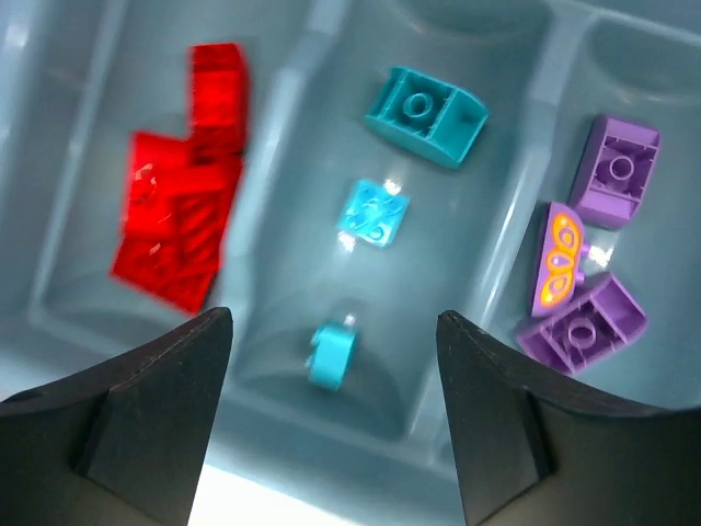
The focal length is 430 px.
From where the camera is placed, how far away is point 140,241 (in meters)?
0.26

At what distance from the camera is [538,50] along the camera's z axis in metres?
0.22

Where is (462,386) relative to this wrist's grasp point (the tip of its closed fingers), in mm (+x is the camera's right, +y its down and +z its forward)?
(36, 14, -36)

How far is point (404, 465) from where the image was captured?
0.23 metres

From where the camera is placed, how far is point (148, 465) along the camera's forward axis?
8.9cm

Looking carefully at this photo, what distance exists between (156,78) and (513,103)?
0.21 m

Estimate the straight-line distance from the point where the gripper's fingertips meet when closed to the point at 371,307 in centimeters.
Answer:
12.3

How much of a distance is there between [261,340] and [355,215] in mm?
95

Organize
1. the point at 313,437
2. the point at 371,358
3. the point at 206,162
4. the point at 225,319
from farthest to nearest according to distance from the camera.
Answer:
the point at 371,358 → the point at 206,162 → the point at 313,437 → the point at 225,319

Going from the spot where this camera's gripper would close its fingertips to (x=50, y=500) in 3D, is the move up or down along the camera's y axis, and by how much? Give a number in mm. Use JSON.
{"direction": "down", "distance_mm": 18}

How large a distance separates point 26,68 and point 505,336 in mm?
292

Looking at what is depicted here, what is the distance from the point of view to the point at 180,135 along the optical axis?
26.6cm

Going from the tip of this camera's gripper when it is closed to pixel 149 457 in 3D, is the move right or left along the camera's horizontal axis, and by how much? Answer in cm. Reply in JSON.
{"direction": "left", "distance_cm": 3.6}

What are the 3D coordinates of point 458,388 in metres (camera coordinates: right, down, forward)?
(0.031, 0.033, 0.118)

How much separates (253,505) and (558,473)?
0.804 ft

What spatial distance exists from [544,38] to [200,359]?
0.22m

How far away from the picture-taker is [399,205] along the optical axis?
0.825 feet

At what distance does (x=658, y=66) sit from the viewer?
9.01 inches

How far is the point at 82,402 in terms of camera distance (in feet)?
0.23

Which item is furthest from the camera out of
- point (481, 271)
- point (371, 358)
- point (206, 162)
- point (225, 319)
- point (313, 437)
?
point (371, 358)

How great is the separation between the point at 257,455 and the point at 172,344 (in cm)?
12.1

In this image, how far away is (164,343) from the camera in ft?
0.35

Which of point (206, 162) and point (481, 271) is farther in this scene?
point (206, 162)

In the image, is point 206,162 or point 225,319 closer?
point 225,319

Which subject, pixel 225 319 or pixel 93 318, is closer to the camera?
pixel 225 319

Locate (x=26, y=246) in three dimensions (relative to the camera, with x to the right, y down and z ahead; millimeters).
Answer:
(-180, -13, 239)

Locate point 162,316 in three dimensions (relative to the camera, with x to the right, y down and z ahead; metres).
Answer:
(-0.117, 0.030, 0.273)
